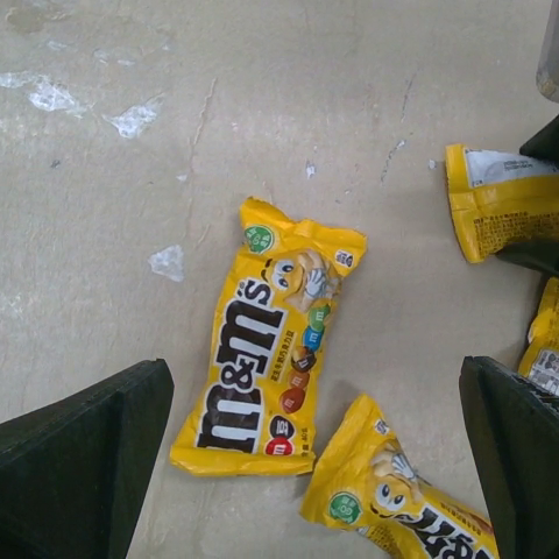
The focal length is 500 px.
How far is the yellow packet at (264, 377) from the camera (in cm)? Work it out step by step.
Physical span ~ 12.3 cm
Endpoints: (237, 474), (310, 220)
Span in the image = sqrt((310 - 237)**2 + (474 - 220)**2) = 264 px
Depth = focal length * physical span / span in the image = 500 * 12.3 / 264 = 23.3 cm
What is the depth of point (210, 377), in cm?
22.2
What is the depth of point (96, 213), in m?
0.228
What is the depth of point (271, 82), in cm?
25.7
